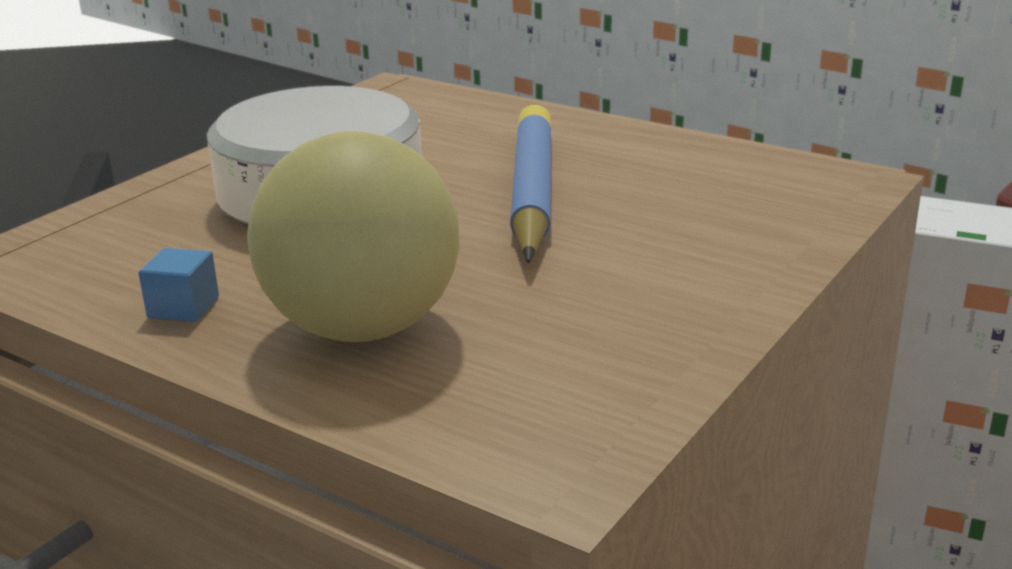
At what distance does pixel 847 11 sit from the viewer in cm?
301.4

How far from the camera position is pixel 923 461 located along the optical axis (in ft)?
2.339

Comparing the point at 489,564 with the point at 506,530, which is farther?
the point at 489,564

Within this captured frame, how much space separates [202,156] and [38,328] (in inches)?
6.07

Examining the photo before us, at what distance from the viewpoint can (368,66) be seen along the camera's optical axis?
13.906 ft

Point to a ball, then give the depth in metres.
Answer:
[353, 236], 0.339 metres

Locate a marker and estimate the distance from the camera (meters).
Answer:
(531, 179), 0.457 meters

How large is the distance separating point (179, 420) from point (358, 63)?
4.012m

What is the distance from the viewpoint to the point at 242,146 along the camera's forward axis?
0.442m

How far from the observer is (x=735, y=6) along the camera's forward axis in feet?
10.536

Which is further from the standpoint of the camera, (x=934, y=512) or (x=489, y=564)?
(x=934, y=512)

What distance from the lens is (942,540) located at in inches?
28.82

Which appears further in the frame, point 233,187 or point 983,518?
point 983,518

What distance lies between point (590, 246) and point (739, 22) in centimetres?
293.7

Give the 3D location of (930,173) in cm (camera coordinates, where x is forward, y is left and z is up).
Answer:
(303.9, -110.4, 28.9)

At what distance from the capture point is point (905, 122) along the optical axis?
3029 mm

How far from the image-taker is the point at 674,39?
11.073 feet

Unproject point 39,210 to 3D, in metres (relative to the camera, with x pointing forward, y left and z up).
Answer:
(3.355, 1.339, 0.212)

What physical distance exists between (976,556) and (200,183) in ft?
1.726
